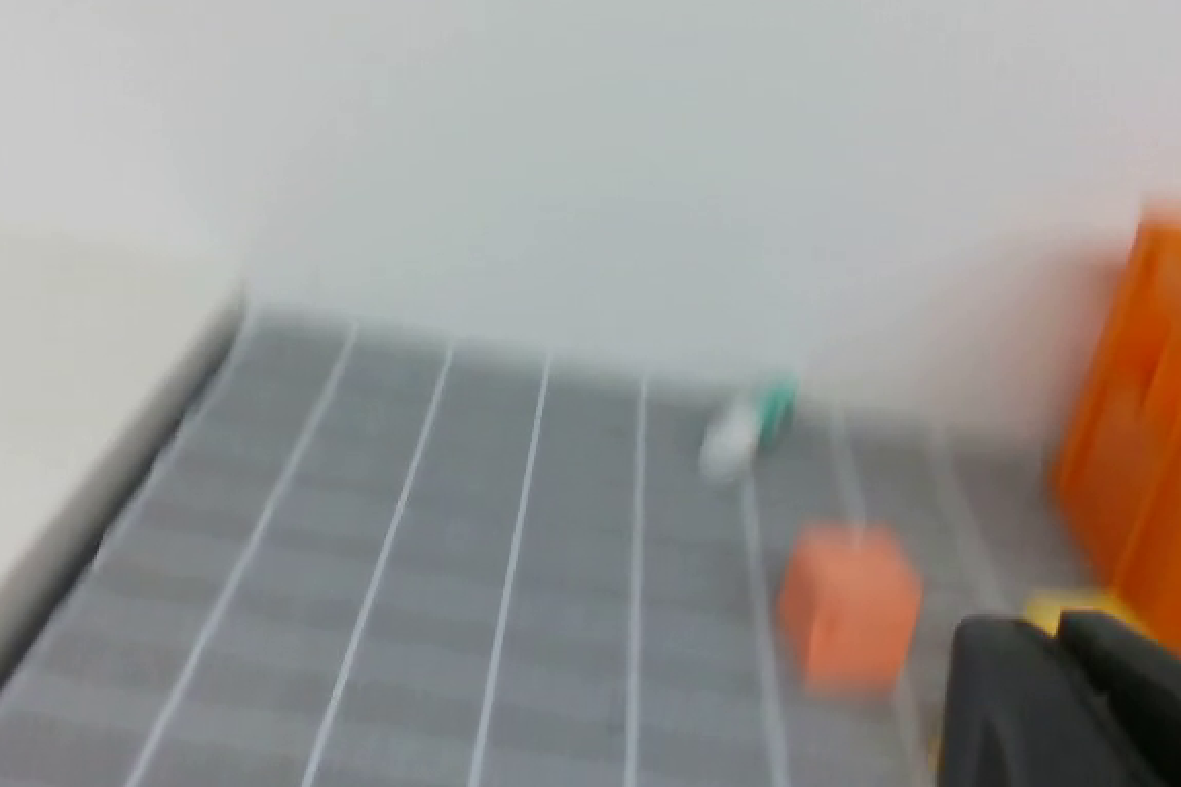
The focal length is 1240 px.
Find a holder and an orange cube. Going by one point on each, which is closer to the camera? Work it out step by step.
Holder: at (1151, 420), depth ≈ 51.0 cm
Orange cube: at (849, 603), depth ≈ 43.2 cm
Depths: 43.2 < 51.0
Answer: orange cube
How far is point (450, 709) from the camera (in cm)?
40.6
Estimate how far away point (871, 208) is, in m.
0.579
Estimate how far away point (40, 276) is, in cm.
59.3
